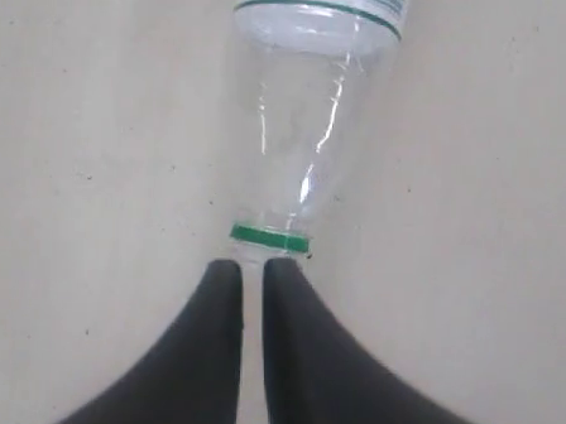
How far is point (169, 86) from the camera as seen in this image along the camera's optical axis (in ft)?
0.935

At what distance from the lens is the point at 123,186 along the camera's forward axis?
28.3 centimetres

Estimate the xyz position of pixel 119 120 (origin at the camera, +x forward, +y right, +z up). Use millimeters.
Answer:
(286, -76, 43)

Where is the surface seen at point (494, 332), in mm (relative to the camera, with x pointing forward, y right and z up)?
(262, 86, -49)

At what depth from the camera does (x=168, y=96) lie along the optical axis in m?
0.285

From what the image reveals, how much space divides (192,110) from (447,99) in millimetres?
113

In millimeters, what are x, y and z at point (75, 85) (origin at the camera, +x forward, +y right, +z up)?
(289, -98, 60)

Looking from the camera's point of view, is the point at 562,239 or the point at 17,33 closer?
the point at 562,239

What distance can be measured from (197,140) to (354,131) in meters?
0.071

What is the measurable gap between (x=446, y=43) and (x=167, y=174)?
137 mm

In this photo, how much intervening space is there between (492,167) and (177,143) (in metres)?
0.138

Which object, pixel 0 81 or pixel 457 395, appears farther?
pixel 0 81

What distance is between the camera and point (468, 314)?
26.4 centimetres

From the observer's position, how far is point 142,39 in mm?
288

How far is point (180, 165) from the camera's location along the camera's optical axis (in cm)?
28.1

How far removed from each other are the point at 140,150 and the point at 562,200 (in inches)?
7.19

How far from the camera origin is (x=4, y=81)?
0.292m

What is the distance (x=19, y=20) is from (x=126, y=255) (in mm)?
127

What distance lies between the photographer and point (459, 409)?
0.262m

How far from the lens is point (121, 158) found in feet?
0.932
